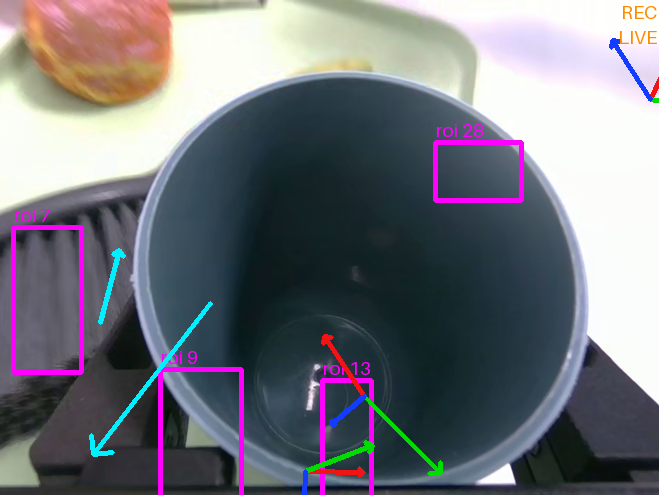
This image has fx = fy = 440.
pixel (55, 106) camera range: 23 centimeters
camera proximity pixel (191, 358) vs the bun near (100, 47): pixel (191, 358)
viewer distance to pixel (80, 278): 14 centimeters
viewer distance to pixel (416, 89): 9 centimeters
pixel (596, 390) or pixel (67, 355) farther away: pixel (67, 355)
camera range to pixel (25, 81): 24 centimeters
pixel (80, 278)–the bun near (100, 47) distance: 13 centimeters
